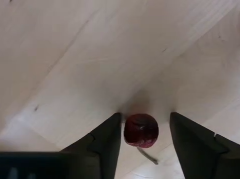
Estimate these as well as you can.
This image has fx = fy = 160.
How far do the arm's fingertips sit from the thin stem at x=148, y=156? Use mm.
Approximately 36 mm.
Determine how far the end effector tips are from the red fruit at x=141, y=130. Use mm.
Approximately 14 mm.
